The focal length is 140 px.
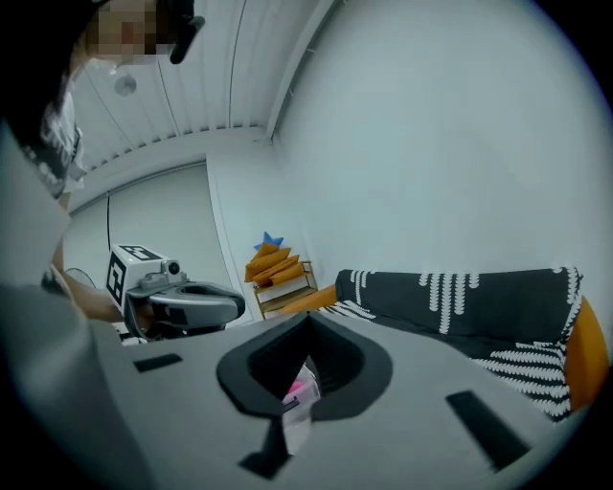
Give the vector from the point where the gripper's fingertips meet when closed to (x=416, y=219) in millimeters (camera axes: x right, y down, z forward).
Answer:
(620, -182, 599)

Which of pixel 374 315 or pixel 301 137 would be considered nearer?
pixel 374 315

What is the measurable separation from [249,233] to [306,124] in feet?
4.685

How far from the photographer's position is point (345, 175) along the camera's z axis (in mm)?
1088

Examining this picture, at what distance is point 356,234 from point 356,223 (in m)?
0.095

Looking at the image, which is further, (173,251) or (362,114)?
(173,251)

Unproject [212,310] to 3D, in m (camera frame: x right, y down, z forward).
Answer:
(-0.087, 0.062, 0.108)

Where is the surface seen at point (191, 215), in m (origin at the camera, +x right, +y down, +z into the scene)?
(-1.561, -0.352, 1.594)

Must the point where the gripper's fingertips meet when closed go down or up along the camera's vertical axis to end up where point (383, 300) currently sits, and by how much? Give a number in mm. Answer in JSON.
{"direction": "down", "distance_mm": 353}

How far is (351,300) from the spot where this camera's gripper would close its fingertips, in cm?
124.6

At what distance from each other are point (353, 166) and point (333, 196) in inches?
13.56

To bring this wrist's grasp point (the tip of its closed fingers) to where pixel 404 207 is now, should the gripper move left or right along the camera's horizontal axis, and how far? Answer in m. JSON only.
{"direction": "right", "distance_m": 0.576}

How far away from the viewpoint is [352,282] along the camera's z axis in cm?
120.1

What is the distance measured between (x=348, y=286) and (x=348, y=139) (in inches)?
48.57

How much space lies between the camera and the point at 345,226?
1.237 m

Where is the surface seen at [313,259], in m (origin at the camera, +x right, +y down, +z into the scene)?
(0.068, 0.231, 1.864)

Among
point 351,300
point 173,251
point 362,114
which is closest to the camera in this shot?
point 362,114

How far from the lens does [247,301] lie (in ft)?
5.329

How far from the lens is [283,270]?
1.527m

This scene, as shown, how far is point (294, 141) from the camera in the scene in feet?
5.227

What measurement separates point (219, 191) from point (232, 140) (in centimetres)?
82.6

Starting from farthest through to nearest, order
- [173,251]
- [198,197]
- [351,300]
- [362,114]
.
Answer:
1. [198,197]
2. [173,251]
3. [351,300]
4. [362,114]

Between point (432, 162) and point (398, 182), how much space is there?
0.736 feet

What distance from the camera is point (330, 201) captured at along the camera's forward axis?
4.339ft

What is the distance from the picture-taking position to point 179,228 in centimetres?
151.6

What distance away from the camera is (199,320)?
0.101 meters

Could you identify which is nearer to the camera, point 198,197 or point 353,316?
point 353,316
